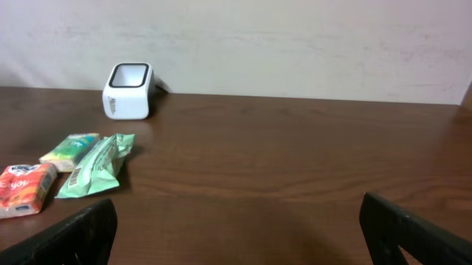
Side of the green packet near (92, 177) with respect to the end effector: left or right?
Easy: left.
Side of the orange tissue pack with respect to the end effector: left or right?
Easy: left.
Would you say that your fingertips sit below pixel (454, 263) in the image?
No.
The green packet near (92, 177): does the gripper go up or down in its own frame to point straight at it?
Go down.
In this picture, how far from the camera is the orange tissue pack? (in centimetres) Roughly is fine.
Looks like 30 cm.
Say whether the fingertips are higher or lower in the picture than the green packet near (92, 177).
In the picture, the fingertips appear lower than the green packet near (92, 177).
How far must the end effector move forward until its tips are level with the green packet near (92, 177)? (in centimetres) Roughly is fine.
17 cm from the fingertips.
